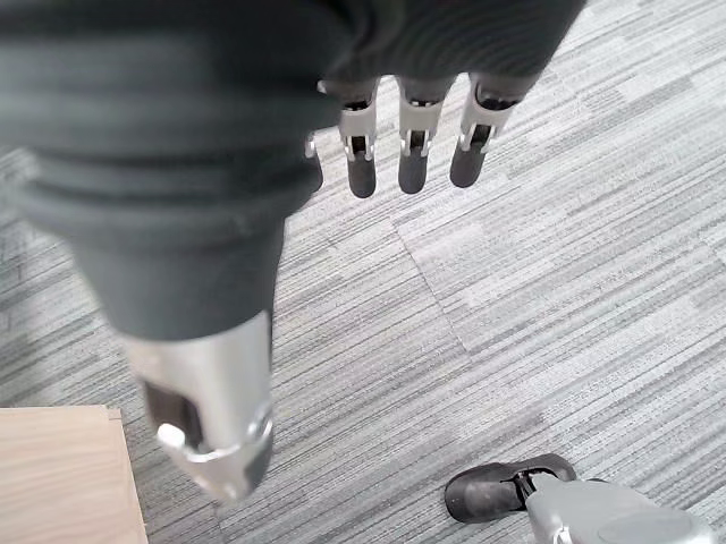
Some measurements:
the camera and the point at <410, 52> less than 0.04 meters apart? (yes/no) No
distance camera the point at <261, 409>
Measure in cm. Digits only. 8.2
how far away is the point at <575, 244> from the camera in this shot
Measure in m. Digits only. 0.593
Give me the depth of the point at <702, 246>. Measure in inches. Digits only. 22.5
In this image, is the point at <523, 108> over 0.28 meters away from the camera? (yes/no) Yes
